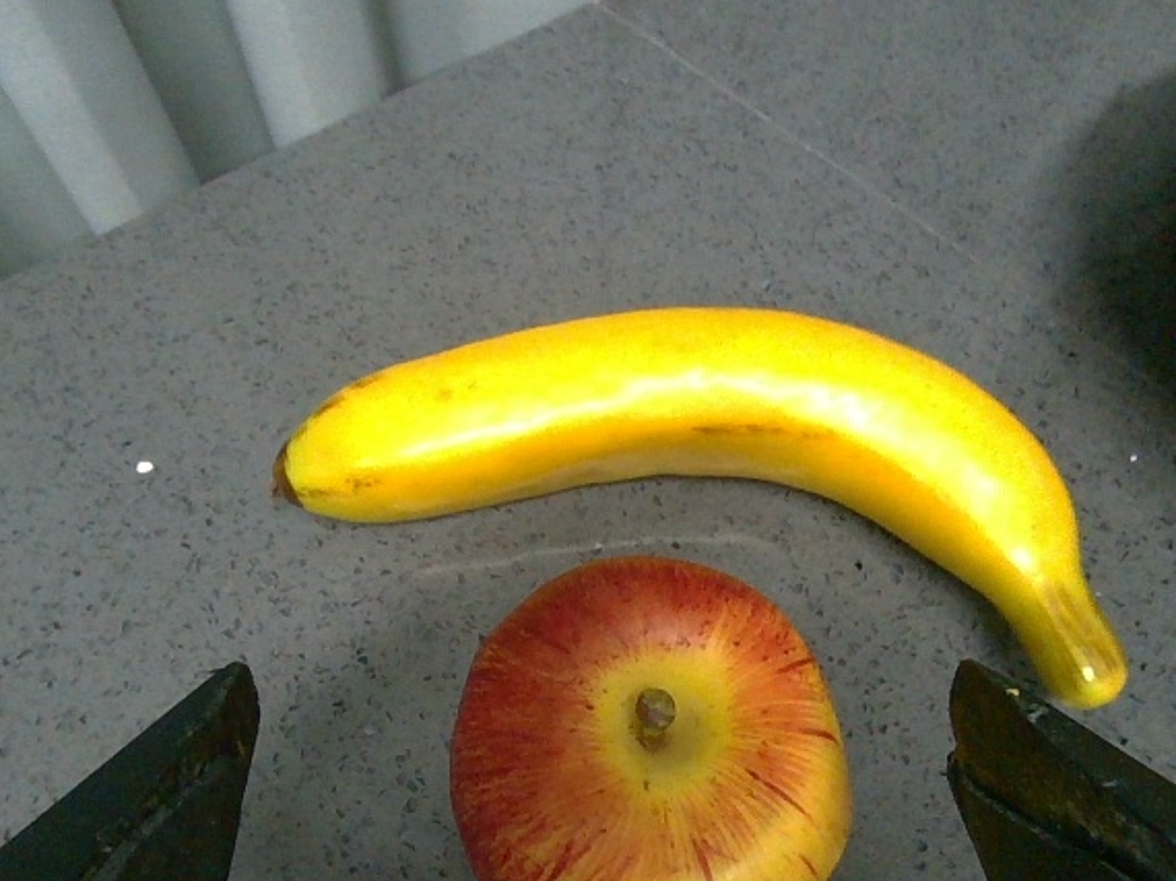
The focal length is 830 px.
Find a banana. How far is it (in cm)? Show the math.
Location: (820, 407)
Edge pixels: (386, 369), (1078, 545)
Size in pixels = sqrt((1078 - 386)^2 + (545 - 369)^2) = 714 px
True size ≈ 15.9 cm
Depth = focal length * true size / size in pixels = 830 * 15.9 / 714 = 18.5 cm
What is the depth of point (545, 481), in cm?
20.3
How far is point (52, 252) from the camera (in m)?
0.29
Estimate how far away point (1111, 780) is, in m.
0.07
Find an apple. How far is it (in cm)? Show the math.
Location: (650, 785)
Edge pixels: (450, 770), (846, 770)
Size in pixels = 846 - 450 = 396 px
True size ≈ 6.1 cm
Depth = focal length * true size / size in pixels = 830 * 6.1 / 396 = 12.8 cm
